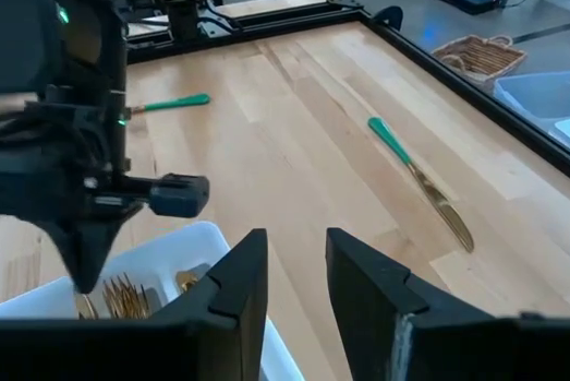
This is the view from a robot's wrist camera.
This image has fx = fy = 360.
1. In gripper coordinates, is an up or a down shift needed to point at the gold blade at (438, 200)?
It's down.
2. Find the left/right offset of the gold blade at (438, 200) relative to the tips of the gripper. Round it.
Roughly 19 centimeters right.
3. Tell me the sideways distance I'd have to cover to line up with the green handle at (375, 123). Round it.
Looks like 15 centimeters right.
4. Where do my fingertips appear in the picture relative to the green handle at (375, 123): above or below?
In the picture, the fingertips are below the green handle at (375, 123).
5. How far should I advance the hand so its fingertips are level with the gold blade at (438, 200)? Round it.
Around 29 centimeters forward.
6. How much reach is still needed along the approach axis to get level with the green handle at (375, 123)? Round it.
Around 42 centimeters to go.
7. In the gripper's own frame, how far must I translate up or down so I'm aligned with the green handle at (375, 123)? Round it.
Move 4 centimeters down.
